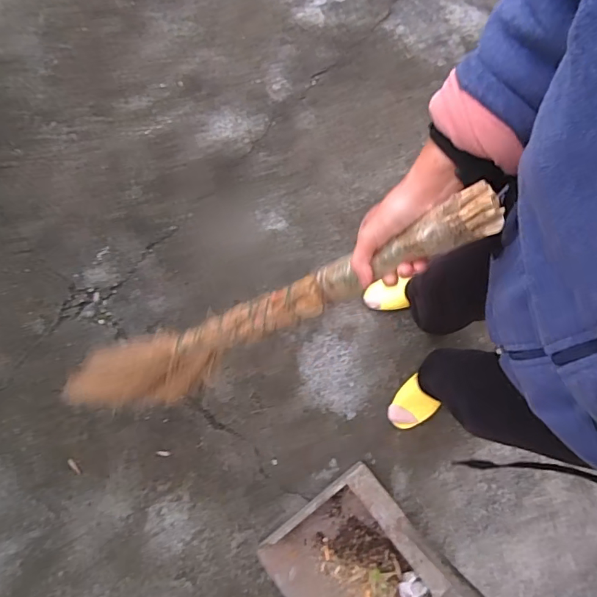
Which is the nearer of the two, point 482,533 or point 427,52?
point 482,533

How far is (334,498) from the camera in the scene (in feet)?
3.68

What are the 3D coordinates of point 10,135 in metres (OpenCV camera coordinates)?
(-0.833, -0.472, 1.359)

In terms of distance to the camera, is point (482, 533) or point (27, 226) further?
point (27, 226)

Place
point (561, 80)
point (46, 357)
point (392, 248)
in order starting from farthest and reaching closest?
point (46, 357) → point (392, 248) → point (561, 80)

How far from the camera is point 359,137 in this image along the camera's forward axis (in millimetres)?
1355

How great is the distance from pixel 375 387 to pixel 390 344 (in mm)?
116

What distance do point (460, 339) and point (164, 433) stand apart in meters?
0.79

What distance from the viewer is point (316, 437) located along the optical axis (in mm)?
1173

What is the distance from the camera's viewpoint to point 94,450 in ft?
3.86

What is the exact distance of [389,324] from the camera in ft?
4.02

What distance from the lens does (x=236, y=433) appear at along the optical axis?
46.40 inches

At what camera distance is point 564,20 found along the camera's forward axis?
12.54 inches

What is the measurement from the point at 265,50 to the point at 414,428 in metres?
1.16

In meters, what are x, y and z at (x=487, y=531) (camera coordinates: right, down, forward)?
(0.449, 0.555, 1.118)

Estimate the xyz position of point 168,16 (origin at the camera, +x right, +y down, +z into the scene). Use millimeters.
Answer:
(-400, -866, 1443)

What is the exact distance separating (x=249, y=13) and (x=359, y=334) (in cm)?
103.1

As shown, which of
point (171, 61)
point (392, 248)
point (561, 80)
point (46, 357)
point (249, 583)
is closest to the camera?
point (561, 80)

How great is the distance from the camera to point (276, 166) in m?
1.33

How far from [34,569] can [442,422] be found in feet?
3.42

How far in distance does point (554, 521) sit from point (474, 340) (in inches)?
17.87

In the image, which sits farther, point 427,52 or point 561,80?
point 427,52

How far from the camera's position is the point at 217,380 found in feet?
3.94
